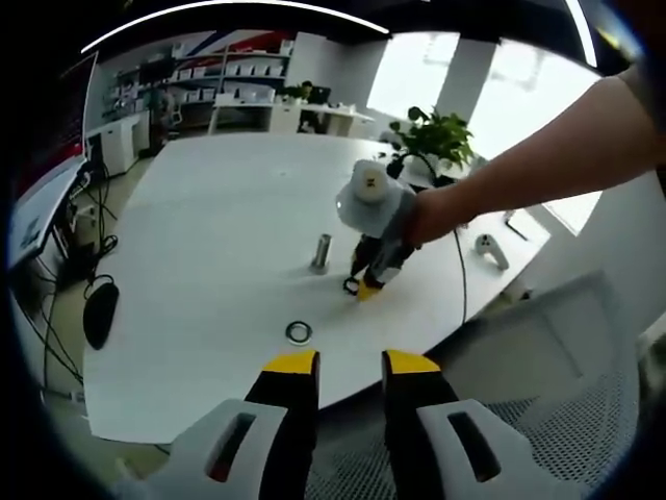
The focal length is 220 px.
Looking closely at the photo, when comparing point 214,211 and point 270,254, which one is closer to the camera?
point 270,254

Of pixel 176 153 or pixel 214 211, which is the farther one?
pixel 176 153

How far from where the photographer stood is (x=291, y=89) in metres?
2.469

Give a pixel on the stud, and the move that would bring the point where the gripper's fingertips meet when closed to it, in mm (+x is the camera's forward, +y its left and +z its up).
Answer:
(322, 252), offset (216, 37, 53)

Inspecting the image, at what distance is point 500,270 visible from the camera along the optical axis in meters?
0.531

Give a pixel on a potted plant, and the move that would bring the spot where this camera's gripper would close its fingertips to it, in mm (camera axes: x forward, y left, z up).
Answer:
[437, 134], offset (714, -411, 593)

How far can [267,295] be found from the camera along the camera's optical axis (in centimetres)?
30.6

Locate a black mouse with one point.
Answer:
(102, 313)

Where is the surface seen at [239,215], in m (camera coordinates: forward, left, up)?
(0.427, 0.230, 0.084)

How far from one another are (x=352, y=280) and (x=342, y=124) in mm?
3435

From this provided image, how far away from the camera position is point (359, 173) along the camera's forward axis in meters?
0.197

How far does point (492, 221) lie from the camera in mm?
830

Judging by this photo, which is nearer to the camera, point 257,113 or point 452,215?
point 452,215

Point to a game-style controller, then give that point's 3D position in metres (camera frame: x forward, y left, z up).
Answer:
[491, 250], at (0.541, -0.416, 0.011)

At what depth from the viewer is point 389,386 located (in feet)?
0.252

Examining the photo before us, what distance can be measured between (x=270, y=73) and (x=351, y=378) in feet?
17.419

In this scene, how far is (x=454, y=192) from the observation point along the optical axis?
8.57 inches

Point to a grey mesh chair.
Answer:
(540, 405)

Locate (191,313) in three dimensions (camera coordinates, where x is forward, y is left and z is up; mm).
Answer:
(244, 217, -81)

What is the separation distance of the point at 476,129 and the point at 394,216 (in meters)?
2.886

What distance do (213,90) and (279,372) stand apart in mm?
5324

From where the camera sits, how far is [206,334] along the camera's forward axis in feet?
0.757
